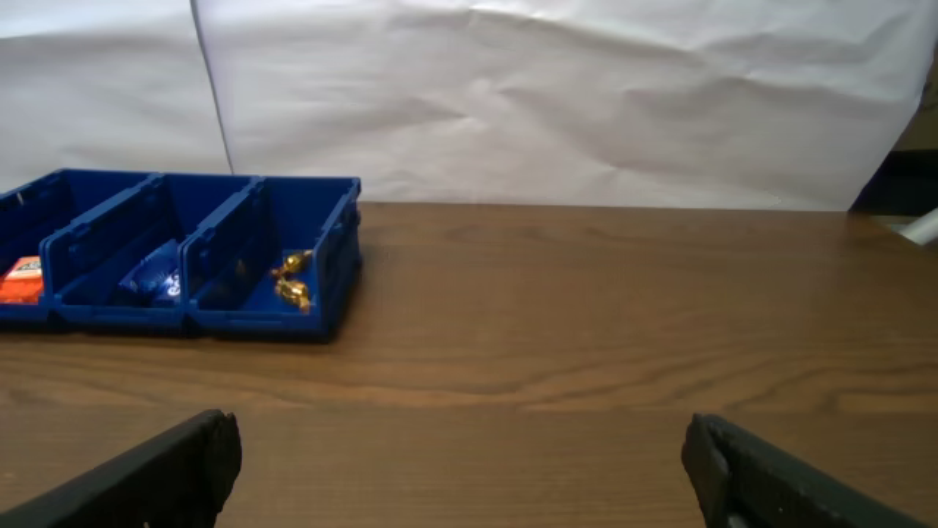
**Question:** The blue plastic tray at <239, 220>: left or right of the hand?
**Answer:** Left.

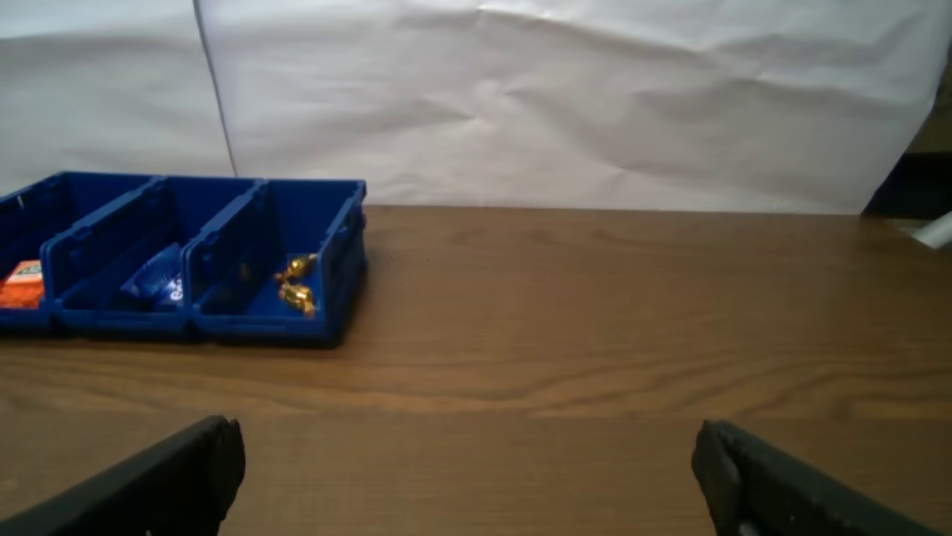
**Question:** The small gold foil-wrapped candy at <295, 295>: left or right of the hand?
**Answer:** Left.

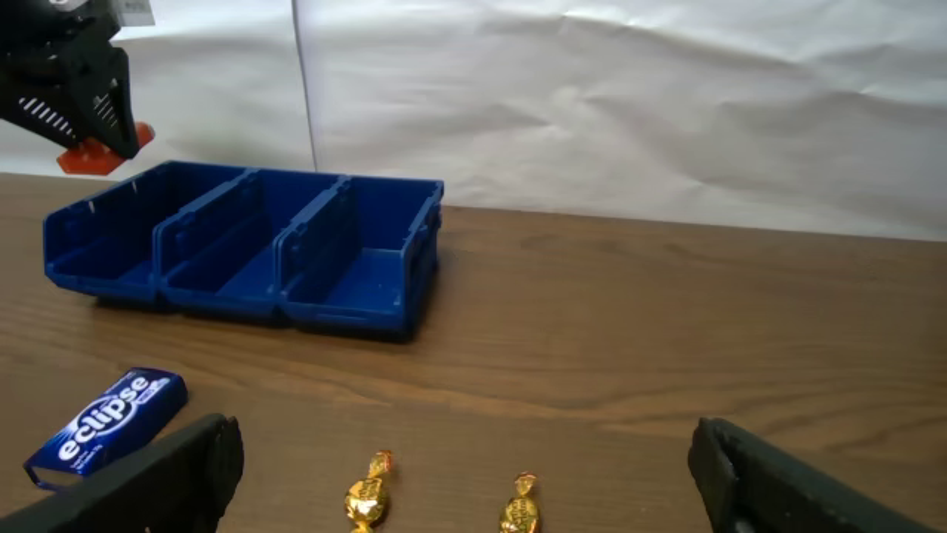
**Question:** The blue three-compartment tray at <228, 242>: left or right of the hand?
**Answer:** Left.

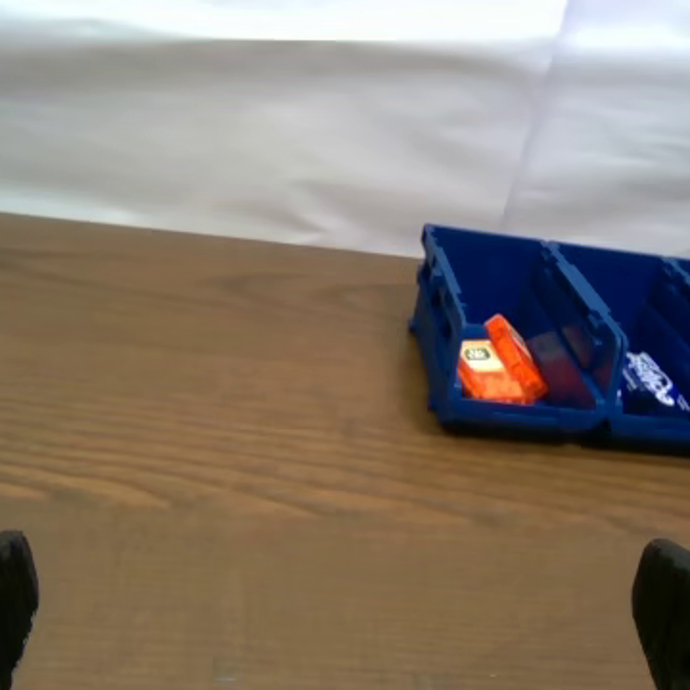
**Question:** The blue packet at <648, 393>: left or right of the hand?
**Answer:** Right.

